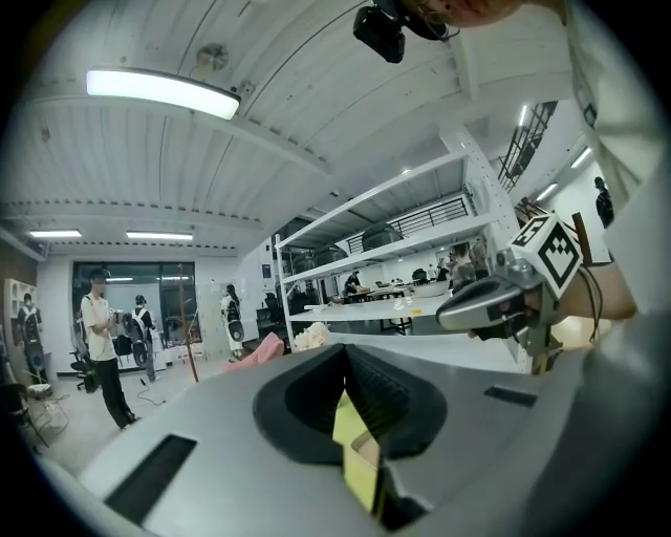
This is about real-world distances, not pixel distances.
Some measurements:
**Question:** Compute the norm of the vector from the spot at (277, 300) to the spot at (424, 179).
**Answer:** 4.74 meters.

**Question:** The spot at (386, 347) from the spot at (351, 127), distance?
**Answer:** 2.33 meters.

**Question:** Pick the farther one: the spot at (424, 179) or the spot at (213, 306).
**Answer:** The spot at (213, 306).

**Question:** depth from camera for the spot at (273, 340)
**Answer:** 1.53 meters.

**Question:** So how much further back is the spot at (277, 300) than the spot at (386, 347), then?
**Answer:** 3.31 meters.

